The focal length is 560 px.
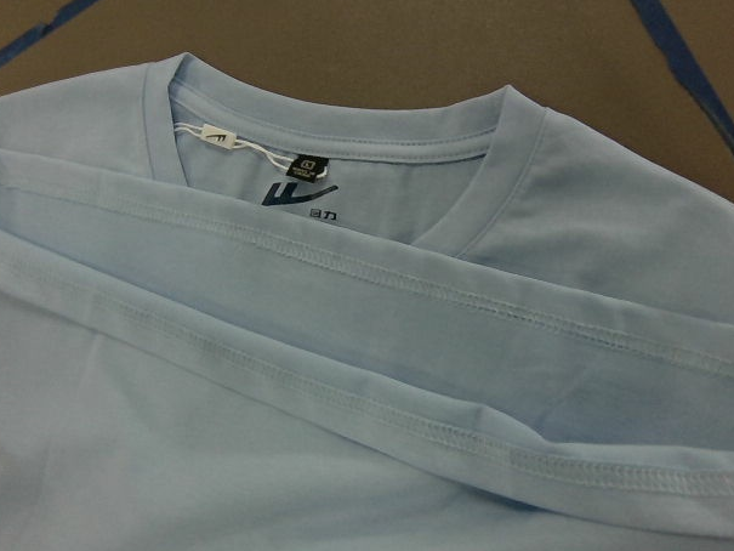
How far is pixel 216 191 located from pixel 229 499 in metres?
0.145

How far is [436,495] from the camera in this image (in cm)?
23.2

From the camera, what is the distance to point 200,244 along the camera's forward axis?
0.274 meters

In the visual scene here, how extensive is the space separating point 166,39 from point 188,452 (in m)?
0.208

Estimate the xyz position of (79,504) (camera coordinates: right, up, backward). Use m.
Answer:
(-0.140, -0.111, -0.274)

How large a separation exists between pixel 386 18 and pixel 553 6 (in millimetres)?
75

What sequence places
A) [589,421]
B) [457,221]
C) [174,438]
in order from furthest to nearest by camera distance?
[174,438] > [457,221] > [589,421]

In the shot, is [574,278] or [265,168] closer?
[574,278]

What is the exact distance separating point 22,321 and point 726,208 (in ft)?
1.093

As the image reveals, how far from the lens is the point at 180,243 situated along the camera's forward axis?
27.7 cm

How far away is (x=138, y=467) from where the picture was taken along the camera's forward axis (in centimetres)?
26.8

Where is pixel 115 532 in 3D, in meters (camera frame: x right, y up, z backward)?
(-0.119, -0.121, -0.266)

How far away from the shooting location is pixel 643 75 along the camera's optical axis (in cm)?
22.8

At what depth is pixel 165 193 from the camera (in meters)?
0.282

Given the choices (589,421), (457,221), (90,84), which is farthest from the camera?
(90,84)

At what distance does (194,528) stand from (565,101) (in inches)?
9.87

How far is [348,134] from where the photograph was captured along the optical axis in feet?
0.851

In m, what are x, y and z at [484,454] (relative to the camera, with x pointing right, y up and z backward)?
(0.047, -0.072, -0.226)

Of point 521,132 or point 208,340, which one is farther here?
point 208,340

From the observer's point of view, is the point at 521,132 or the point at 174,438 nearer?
the point at 521,132

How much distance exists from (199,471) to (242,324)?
0.070 m

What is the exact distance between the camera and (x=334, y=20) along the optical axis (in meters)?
0.267

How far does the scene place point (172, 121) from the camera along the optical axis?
285 millimetres
